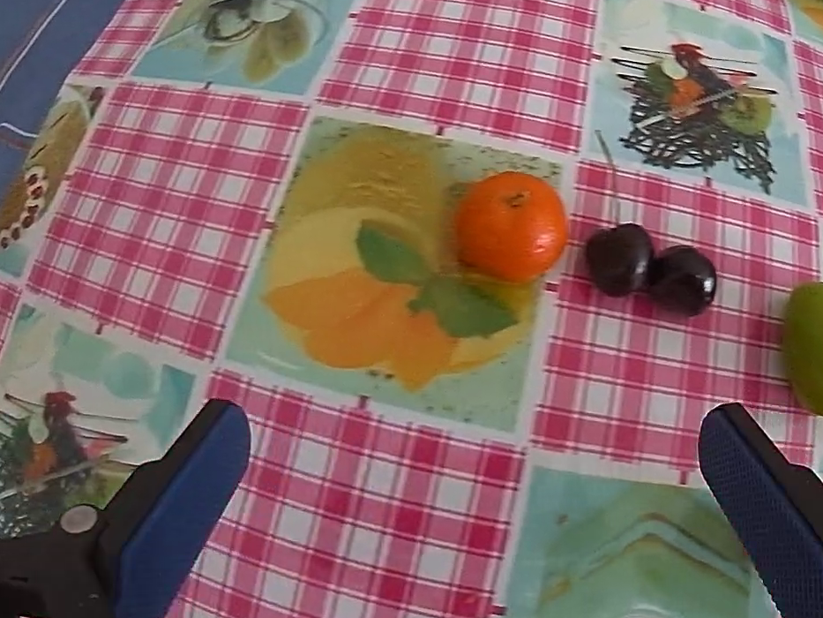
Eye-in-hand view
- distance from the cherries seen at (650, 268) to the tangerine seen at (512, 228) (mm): 55
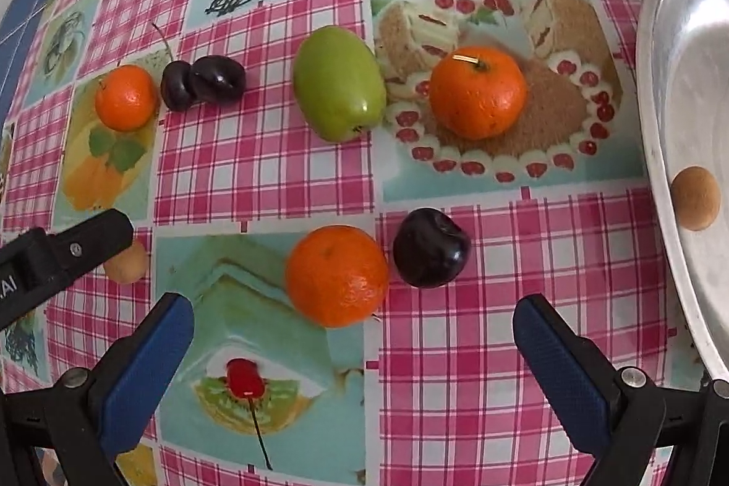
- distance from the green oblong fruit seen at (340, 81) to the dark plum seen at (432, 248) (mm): 68
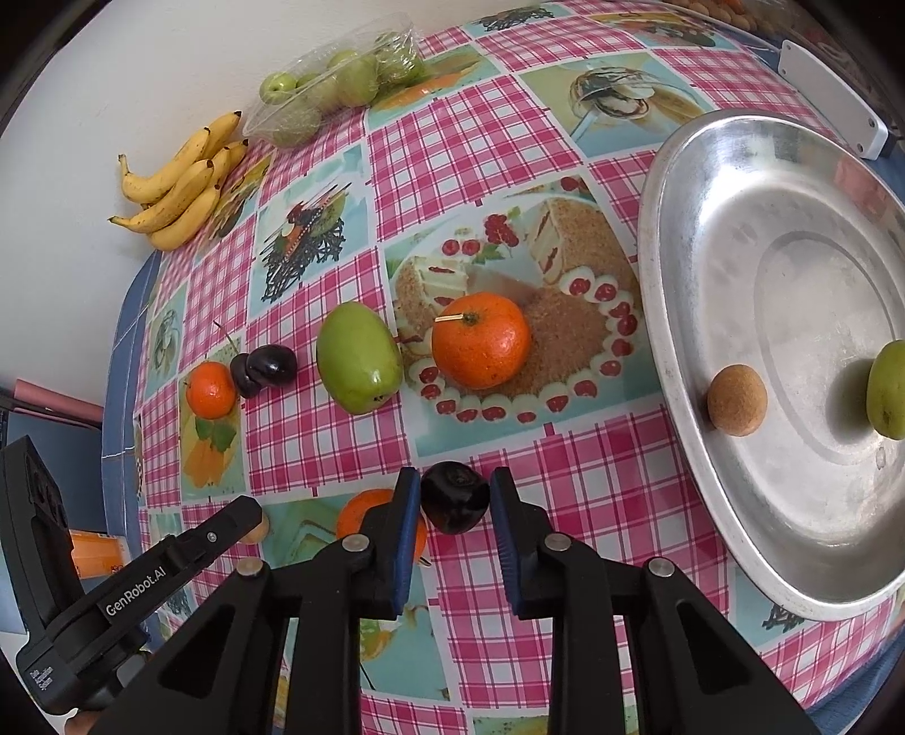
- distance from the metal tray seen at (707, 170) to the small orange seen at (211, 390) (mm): 305
